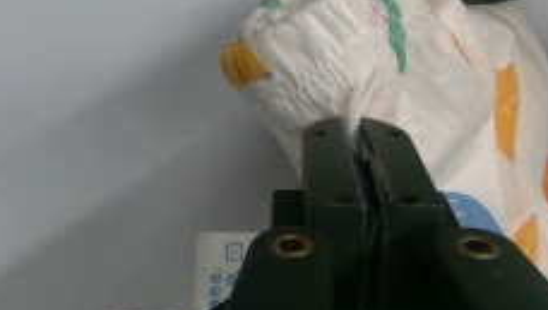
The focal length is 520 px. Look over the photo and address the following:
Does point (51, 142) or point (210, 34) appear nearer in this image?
point (51, 142)

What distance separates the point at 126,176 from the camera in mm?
156

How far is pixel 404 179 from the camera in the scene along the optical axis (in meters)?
0.082

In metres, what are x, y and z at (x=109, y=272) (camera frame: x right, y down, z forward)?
(-0.043, 0.031, 0.141)

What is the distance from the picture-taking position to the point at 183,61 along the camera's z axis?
0.607 feet

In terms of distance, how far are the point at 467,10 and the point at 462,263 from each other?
12.8 centimetres

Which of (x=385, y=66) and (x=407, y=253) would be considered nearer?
(x=407, y=253)

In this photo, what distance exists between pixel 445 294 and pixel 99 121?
12.6 centimetres

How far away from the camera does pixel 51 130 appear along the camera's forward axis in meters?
0.156

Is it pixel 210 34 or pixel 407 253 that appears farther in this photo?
pixel 210 34

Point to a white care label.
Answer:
(217, 282)

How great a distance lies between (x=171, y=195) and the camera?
15.8cm

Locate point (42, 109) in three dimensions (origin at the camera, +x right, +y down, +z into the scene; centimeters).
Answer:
(-6.9, -1.4, 15.9)

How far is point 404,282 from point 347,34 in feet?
0.188

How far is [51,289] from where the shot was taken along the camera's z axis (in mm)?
135

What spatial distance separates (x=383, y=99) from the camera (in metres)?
0.122

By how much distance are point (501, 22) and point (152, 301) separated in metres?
0.144

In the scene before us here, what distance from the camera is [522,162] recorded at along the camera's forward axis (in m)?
0.170
